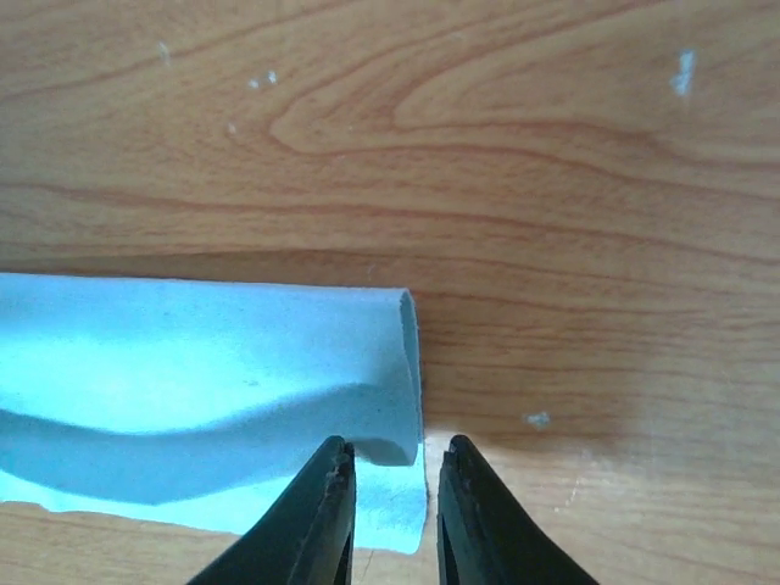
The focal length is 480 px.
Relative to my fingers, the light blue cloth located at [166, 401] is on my left.
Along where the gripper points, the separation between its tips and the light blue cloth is 2.1cm.
